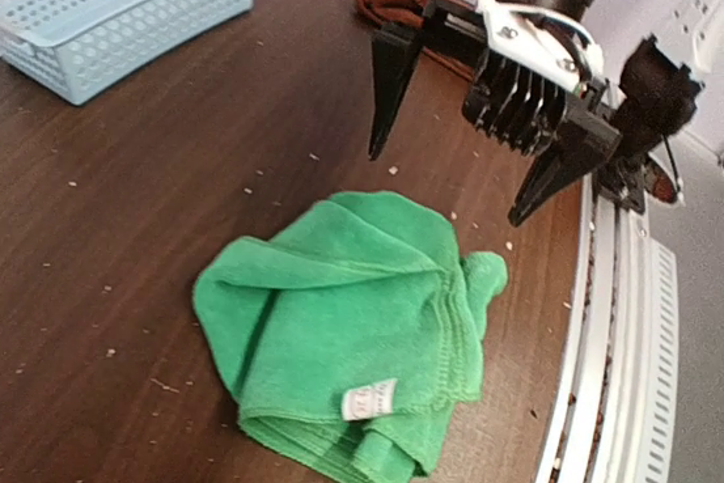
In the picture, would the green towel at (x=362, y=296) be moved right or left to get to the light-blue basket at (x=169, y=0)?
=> left
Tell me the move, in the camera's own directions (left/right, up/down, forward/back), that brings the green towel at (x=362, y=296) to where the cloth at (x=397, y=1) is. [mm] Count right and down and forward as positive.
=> [+79, -379, +225]
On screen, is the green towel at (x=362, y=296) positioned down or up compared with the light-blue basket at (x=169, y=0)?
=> down
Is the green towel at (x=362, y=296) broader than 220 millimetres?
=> Nope
